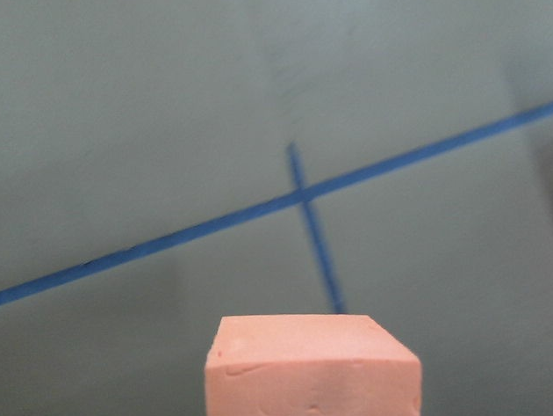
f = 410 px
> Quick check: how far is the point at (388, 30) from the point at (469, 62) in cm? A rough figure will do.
approximately 7 cm
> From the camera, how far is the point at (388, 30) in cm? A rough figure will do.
approximately 31 cm
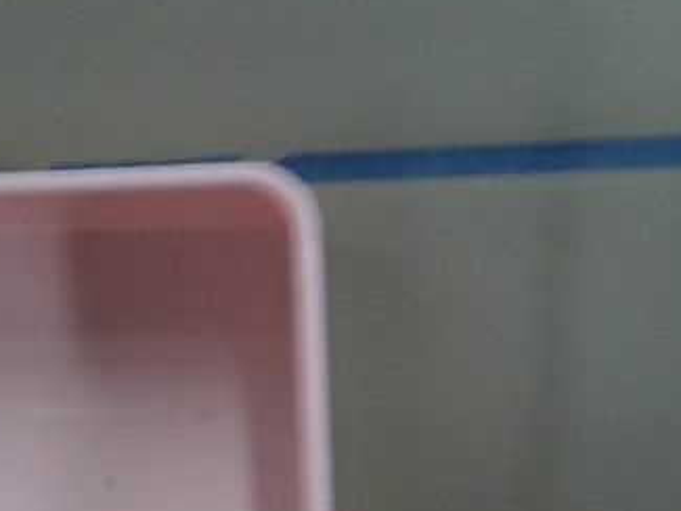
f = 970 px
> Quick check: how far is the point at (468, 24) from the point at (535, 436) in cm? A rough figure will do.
approximately 13 cm
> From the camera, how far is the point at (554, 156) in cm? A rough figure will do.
approximately 31 cm
